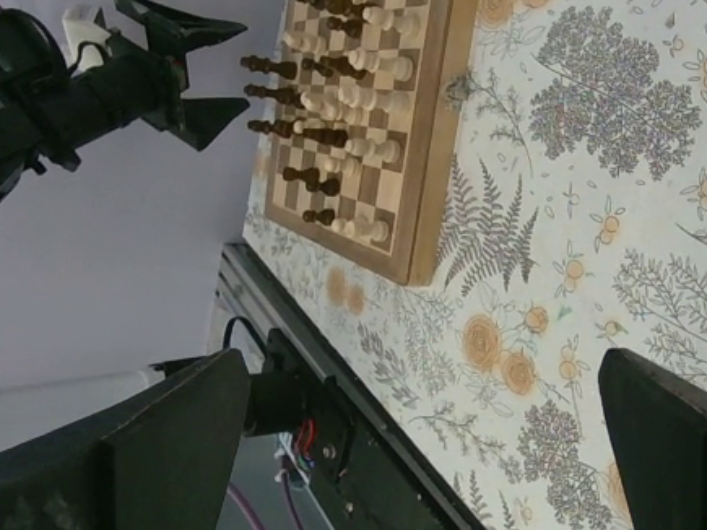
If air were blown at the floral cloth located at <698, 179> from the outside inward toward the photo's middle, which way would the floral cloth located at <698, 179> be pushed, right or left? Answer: left
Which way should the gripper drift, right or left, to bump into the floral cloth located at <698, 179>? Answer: right
